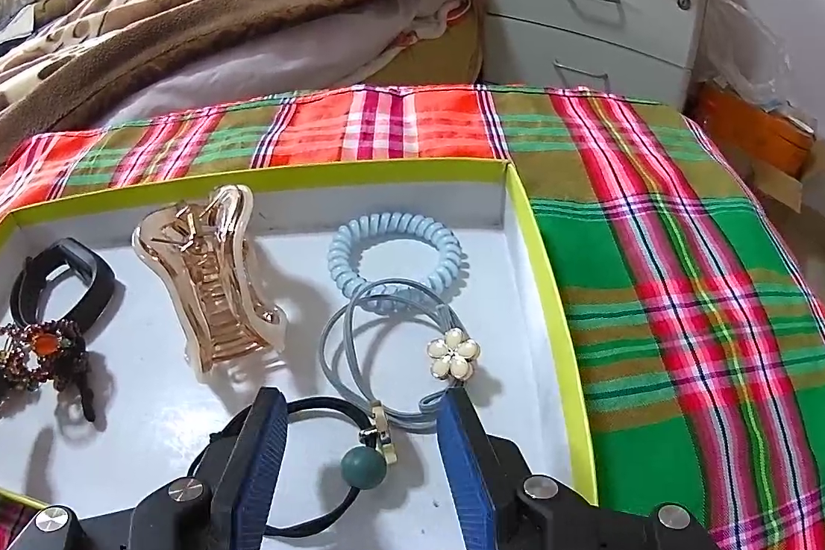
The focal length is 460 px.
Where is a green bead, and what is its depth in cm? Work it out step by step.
Location: (365, 468)
Opposite edges: (347, 451), (380, 484)
Apparent size = √((380 - 347)² + (484 - 451)²) = 47 px
Physical size ≈ 1.3 cm
Depth = focal length × physical size / apparent size = 460 × 1.3 / 47 = 12.7 cm
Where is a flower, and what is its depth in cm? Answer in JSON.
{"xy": [453, 357], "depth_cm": 14.3}
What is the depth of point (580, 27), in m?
0.609
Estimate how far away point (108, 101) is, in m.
0.426
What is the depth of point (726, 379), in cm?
13.3
